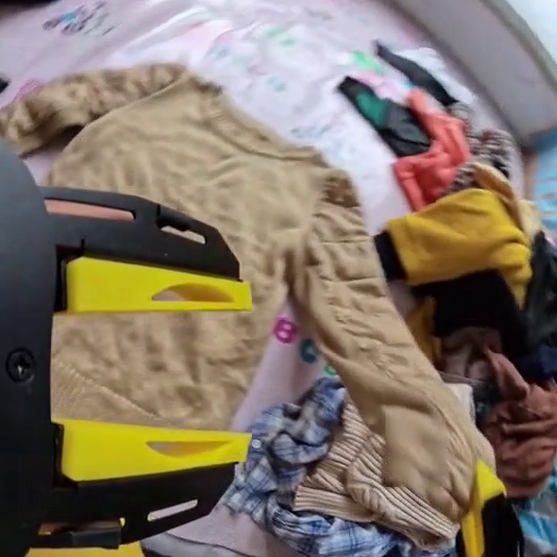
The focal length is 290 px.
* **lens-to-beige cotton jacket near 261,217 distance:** 52.4 cm.
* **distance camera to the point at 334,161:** 63.5 cm.
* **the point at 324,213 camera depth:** 58.5 cm.
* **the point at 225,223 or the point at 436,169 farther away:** The point at 436,169.
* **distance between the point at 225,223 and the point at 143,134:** 22.9 cm.
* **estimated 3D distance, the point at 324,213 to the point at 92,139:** 44.5 cm.
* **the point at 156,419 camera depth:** 35.6 cm.
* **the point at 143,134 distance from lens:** 47.2 cm.
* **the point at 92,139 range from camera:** 43.1 cm.
